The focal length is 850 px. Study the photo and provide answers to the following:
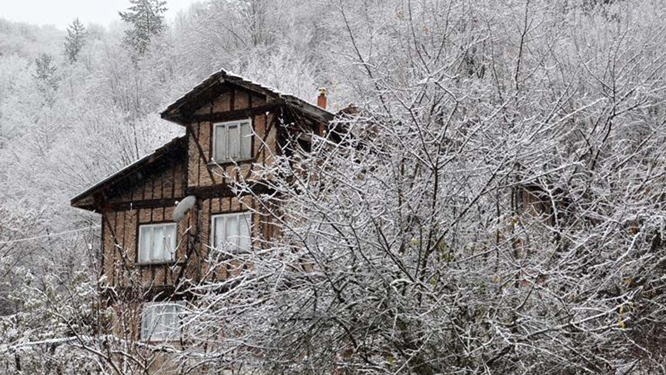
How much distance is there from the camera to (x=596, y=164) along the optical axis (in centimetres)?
897

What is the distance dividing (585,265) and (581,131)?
7.18ft

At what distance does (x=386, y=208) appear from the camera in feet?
23.4

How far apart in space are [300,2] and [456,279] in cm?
3611

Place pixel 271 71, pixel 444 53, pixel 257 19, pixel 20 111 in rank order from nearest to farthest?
pixel 444 53 < pixel 271 71 < pixel 257 19 < pixel 20 111

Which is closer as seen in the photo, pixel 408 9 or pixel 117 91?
pixel 408 9

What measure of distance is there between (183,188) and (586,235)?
1343 centimetres

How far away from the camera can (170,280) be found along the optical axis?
1908 cm

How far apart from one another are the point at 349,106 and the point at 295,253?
3362 mm

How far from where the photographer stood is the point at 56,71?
5684cm

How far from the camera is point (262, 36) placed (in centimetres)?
3898

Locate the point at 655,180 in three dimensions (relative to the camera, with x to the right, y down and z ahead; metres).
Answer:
(3.26, -0.07, 8.59)

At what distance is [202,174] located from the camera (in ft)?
61.5

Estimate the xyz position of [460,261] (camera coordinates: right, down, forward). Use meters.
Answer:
(1.07, 0.62, 7.11)

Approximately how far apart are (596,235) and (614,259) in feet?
2.98

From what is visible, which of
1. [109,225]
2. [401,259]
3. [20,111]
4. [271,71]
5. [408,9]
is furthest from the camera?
[20,111]

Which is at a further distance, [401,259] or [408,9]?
[408,9]

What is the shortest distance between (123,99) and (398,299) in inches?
1392

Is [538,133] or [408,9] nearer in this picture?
[538,133]

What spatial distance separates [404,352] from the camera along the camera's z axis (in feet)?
22.1

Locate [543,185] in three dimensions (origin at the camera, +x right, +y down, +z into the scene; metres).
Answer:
(1.82, -0.01, 7.33)

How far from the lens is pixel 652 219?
679 centimetres

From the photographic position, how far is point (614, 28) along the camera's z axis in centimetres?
2083
